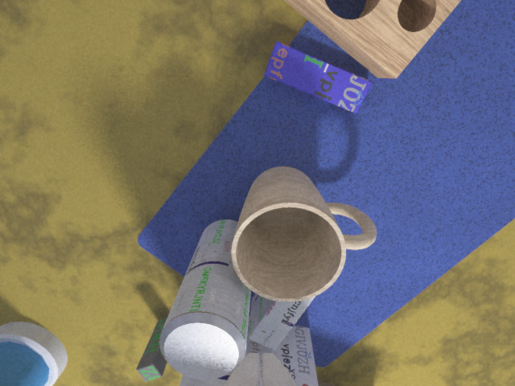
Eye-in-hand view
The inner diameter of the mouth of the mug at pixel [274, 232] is 68 millimetres.
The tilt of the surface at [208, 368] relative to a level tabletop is 0 degrees.
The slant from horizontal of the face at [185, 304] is 90 degrees.
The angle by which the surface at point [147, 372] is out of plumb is 90 degrees.
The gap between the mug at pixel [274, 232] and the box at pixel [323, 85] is 62 millimetres.
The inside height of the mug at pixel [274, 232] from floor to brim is 94 millimetres.
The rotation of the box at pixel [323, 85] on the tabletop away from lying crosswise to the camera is 21 degrees.
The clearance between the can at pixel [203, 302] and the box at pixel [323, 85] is 130 millimetres.
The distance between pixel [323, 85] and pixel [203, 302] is 181 millimetres.
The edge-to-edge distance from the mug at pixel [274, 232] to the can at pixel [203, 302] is 7 millimetres.
